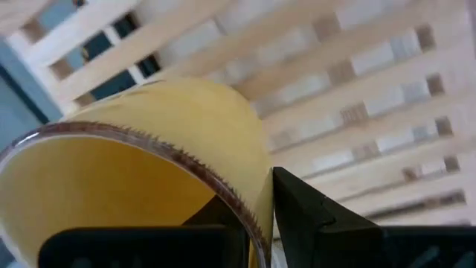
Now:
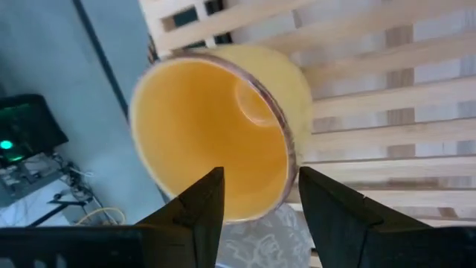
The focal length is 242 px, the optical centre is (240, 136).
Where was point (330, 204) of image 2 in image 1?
on the gripper
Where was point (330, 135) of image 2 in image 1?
[285, 154]
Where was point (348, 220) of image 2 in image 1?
on the gripper
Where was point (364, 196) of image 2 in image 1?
on the gripper
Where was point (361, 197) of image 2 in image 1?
on the gripper
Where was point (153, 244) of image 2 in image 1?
on the gripper
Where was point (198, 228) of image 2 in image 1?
on the gripper
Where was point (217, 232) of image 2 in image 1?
on the gripper
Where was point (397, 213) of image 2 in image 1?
on the gripper
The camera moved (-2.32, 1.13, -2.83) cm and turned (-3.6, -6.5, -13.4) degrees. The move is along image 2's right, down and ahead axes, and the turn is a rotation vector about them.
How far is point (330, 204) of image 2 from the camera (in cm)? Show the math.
Same point in image 1: it moves with the camera, so can't triangulate
Depth by eye ≈ 7.6 cm
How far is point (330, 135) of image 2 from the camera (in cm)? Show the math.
Same point in image 1: (285, 154)
Lens distortion: small
Corrected for the turn = (285, 154) rotated by (3.6, 6.5, 13.4) degrees = (310, 153)
Shift in x = 310 − 330 = -20 px
Pixels from centre = 310 − 240 = 70 px
Depth = (focal length × move right − pixels from centre × move ahead) / shift = (242 × (-2.32) − 70 × (-2.83)) / (-20) = (-561.44 − (-198.1)) / (-20) = -363.34 / (-20) = 18.2 cm
